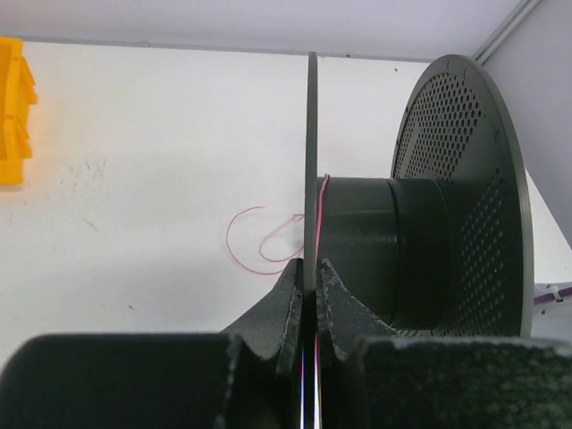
the surface at 369,119 distance from lens (mm): 735
the table at 247,250 distance from lens (mm): 549
the spool hub at 380,241 distance from lens (mm): 173
